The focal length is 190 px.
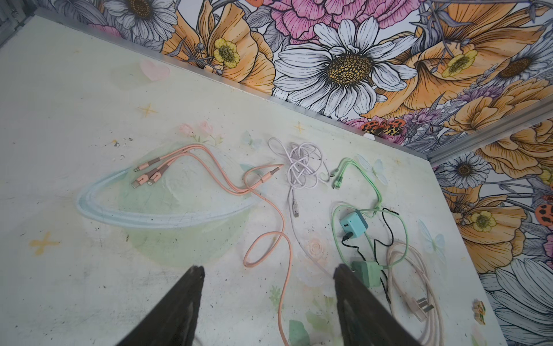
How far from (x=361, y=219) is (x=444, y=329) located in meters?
0.291

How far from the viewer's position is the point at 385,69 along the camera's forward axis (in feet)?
1.530

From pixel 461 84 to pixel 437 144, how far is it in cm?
28.6

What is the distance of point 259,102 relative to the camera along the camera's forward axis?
475 mm

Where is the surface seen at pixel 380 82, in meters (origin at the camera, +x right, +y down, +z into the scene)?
(0.285, -0.200, 0.495)

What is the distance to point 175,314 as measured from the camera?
7.2cm

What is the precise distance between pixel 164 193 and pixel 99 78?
0.730 ft

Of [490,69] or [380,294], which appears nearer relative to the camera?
[380,294]

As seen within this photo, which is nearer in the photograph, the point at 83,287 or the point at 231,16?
the point at 83,287

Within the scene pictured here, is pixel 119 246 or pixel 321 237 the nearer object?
pixel 119 246

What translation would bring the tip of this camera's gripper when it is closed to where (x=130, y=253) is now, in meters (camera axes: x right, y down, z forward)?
(-0.179, 0.054, 0.157)

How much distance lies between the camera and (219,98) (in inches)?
16.76

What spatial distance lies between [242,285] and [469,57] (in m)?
0.652

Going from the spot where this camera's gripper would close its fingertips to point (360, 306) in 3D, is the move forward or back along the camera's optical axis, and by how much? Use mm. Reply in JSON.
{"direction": "back", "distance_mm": 20}

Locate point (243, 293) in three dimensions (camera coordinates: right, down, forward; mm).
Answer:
(-38, 175, 287)

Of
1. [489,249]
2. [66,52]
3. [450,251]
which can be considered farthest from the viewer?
[489,249]

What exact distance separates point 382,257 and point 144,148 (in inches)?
20.42

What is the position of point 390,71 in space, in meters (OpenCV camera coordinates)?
(0.294, -0.215, 0.470)

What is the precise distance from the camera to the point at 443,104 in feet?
1.830

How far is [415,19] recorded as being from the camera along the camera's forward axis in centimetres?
37.9

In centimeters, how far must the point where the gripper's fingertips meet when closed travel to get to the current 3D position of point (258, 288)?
23.9

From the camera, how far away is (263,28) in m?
0.392

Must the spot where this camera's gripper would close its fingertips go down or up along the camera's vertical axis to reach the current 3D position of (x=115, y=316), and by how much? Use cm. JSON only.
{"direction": "down", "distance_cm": 11.0}

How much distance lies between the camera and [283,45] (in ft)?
1.381

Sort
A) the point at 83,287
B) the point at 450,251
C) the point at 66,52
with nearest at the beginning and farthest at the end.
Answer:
the point at 83,287 < the point at 66,52 < the point at 450,251

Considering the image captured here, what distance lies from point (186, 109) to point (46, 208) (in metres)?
0.235

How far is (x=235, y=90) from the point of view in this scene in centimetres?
45.7
